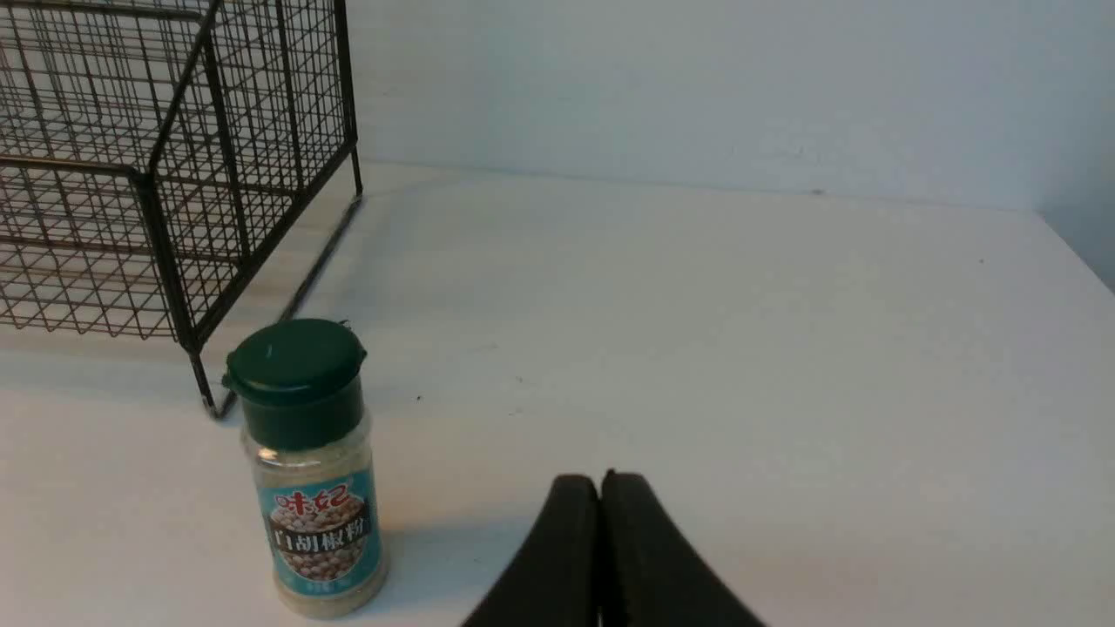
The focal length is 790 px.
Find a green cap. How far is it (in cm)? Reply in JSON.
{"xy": [292, 375], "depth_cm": 22.1}
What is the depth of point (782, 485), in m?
0.341
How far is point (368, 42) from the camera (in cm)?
53.9
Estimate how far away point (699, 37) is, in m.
0.525
